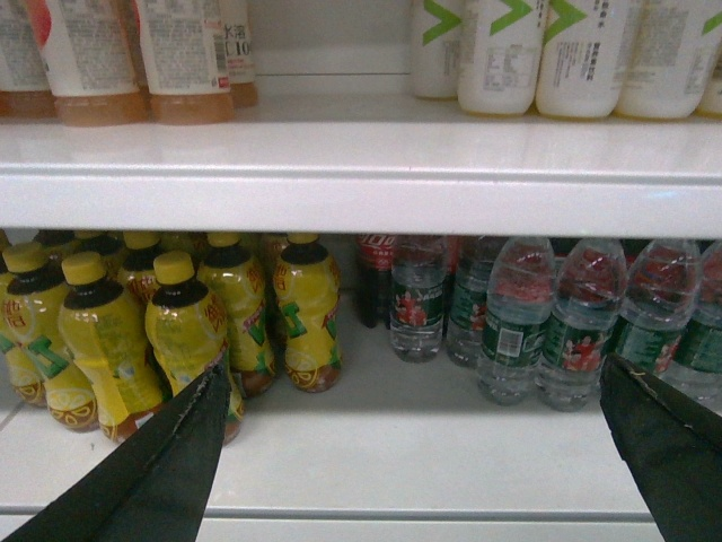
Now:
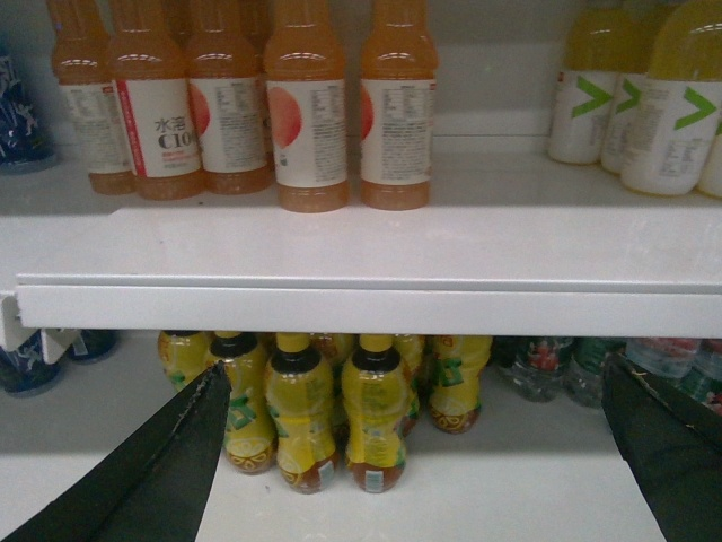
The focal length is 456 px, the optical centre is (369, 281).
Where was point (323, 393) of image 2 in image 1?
[120, 332]
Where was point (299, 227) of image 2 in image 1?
[55, 136]
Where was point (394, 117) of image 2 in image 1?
[157, 13]
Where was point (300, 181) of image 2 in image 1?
[66, 88]
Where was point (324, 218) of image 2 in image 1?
[95, 130]
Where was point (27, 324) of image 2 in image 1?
out of view
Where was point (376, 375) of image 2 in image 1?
[169, 310]
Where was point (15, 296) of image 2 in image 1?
out of view
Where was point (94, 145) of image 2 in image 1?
out of view
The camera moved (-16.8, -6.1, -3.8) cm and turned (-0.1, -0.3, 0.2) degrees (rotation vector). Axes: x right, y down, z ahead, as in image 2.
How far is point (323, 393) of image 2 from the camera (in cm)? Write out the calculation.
In image 1: (120, 332)
Lens distortion: small
Without the rotation = (120, 332) rotated by (0.1, 0.3, -0.2) degrees = (123, 332)
Disparity in x = 123 - 323 = -200 px
Pixels from centre = 123 - 369 = -246 px
Depth = (focal length × move right - pixels from centre × move ahead) / disparity = (456 × (-16.8) - (-246) × (-3.8)) / (-200) = (-7660.8 - 934.8) / (-200) = -8595.6 / (-200) = 43.0 cm
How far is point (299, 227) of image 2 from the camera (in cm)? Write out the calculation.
In image 1: (55, 136)
Lens distortion: small
Without the rotation = (55, 136) rotated by (0.1, 0.3, -0.2) degrees = (58, 137)
Disparity in x = 58 - 299 = -241 px
Pixels from centre = 58 - 369 = -311 px
Depth = (focal length × move right - pixels from centre × move ahead) / disparity = (456 × (-16.8) - (-311) × (-3.8)) / (-241) = (-7660.8 - 1181.8) / (-241) = -8842.6 / (-241) = 36.7 cm
